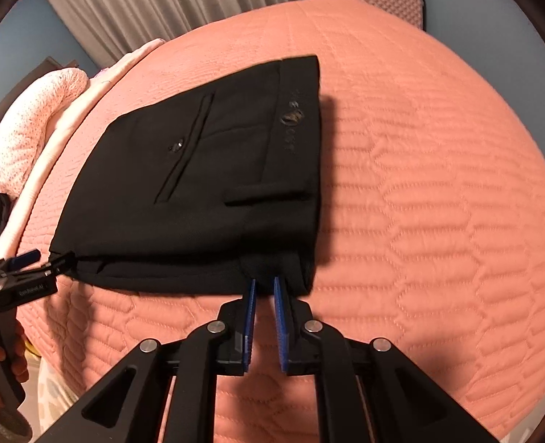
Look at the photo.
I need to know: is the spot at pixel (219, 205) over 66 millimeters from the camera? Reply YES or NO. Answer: YES
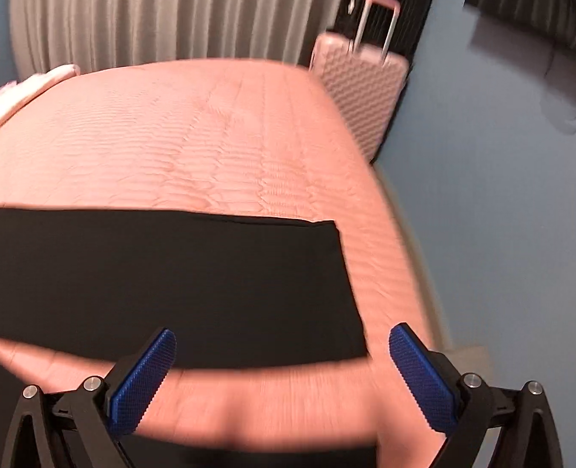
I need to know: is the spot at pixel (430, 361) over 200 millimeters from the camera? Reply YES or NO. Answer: NO
